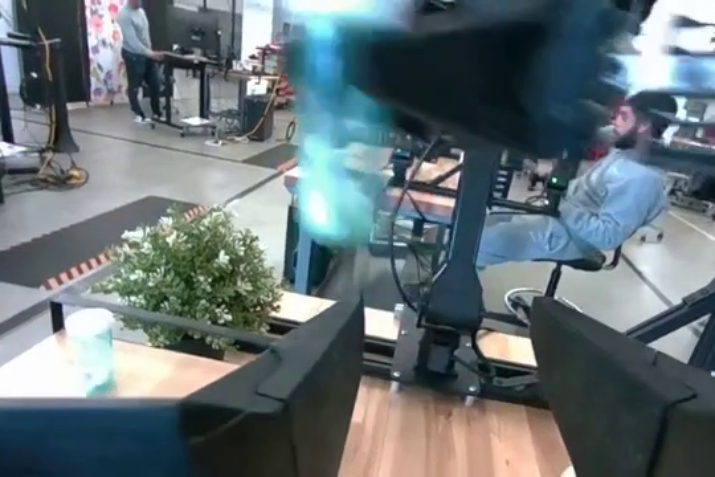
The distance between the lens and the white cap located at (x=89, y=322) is 12.0 inches.
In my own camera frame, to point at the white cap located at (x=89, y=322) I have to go down.
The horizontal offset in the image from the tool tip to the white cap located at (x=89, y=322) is 9.7 inches left.
